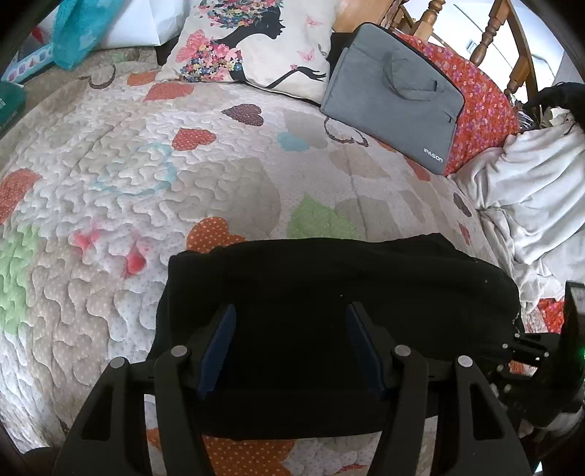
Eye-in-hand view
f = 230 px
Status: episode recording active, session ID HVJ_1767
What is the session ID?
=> The session ID is HVJ_1767.
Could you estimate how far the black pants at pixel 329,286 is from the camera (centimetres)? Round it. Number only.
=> 15
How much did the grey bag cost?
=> Can't tell from the photo.
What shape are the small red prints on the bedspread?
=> Many of the small red prints are heart-shaped.
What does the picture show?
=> A black garment lies on a quilted bedspread with a grey bag and cushions behind it, and dark robotic gripper parts are in the foreground.
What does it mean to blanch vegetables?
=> Boil briefly, then cool in ice water.
